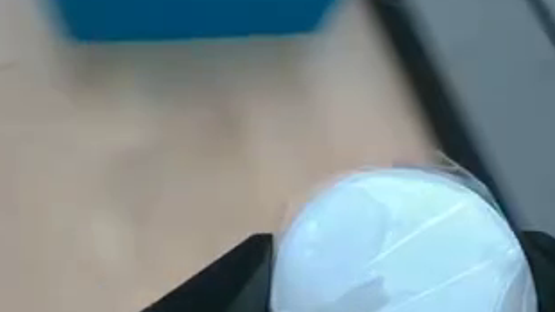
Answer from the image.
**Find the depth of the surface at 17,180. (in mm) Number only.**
303

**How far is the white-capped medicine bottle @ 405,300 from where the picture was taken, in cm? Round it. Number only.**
9

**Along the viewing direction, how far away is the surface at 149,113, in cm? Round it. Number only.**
33

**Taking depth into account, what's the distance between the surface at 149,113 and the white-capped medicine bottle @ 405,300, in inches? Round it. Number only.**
10

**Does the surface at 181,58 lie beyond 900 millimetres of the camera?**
No.

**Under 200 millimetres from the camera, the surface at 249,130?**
No.

